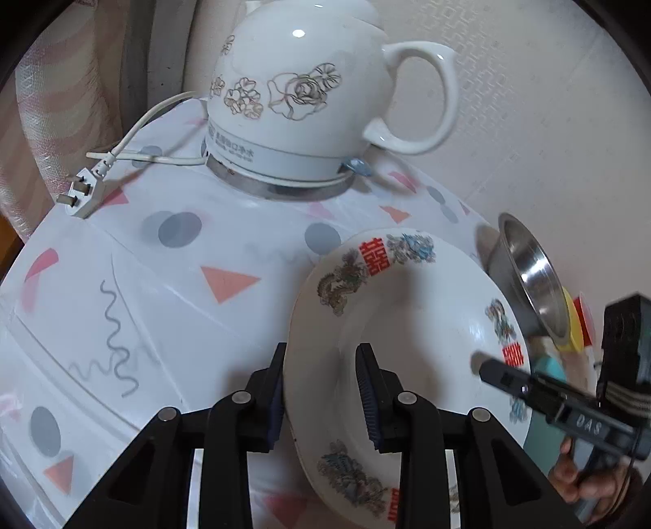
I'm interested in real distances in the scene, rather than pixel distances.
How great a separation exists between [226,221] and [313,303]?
91 mm

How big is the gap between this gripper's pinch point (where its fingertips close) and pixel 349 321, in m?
0.020

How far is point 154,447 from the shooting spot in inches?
1.97

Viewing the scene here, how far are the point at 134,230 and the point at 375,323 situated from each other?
0.172 meters

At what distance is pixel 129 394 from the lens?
0.296 feet

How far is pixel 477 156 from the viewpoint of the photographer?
0.845 feet

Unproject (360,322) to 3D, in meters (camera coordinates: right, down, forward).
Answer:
(0.021, 0.023, 0.142)

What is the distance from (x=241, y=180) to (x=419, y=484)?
203mm

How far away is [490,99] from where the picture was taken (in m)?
0.188

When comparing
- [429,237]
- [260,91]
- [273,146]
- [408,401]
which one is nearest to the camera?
[408,401]

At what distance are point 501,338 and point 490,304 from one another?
0.100 feet

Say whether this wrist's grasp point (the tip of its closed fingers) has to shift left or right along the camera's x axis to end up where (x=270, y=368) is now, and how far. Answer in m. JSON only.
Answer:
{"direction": "left", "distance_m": 0.021}

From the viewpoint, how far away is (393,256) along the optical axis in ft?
0.515

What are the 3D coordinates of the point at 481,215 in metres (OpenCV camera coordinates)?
(0.247, -0.106, 0.326)

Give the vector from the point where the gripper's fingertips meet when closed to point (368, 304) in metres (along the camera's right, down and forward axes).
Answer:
(0.027, -0.022, 0.017)

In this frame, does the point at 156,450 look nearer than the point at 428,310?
Yes

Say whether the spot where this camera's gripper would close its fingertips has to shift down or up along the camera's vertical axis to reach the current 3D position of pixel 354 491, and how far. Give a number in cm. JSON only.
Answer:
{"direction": "down", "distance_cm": 5.4}

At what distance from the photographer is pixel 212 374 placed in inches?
4.43

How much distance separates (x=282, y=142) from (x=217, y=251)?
0.273 feet

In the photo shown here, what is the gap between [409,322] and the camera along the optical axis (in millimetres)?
163

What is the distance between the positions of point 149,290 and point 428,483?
15.4 cm

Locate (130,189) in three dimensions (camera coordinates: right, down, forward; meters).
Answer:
(-0.152, -0.074, 0.142)

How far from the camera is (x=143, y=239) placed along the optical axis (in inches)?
5.13

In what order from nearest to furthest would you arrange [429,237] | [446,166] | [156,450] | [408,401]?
[156,450]
[408,401]
[429,237]
[446,166]

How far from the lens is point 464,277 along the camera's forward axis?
0.578ft

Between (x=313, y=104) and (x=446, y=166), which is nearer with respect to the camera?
(x=313, y=104)

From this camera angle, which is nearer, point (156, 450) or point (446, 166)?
point (156, 450)
